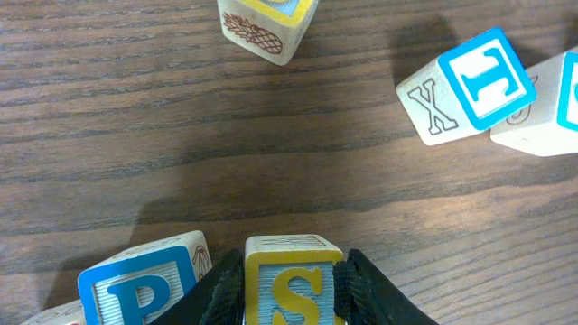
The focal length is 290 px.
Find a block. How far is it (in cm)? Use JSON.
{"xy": [470, 88], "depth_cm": 10.1}
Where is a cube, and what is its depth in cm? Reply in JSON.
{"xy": [131, 287], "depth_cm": 7.9}
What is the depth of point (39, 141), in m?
0.107
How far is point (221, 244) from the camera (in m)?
0.113
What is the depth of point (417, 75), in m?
0.113
